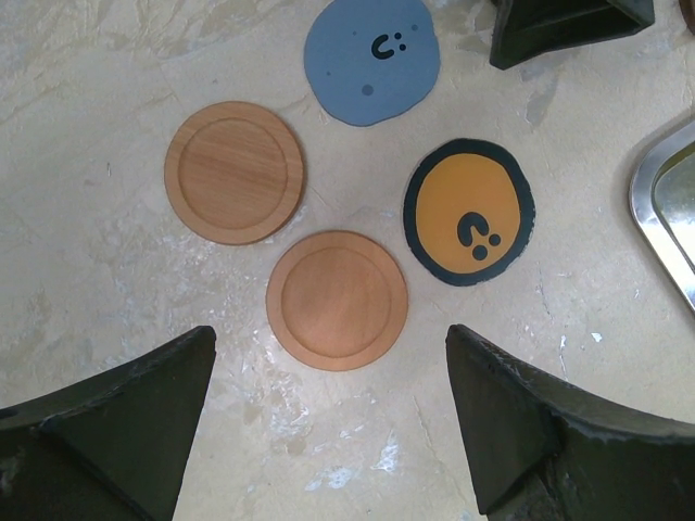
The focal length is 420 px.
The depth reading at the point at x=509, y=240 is 268 millimetres.
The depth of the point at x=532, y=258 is 269 millimetres.
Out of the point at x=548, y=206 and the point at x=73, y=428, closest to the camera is the point at x=73, y=428.
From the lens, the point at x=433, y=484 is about 282 millimetres away.
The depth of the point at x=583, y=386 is 273 millimetres.
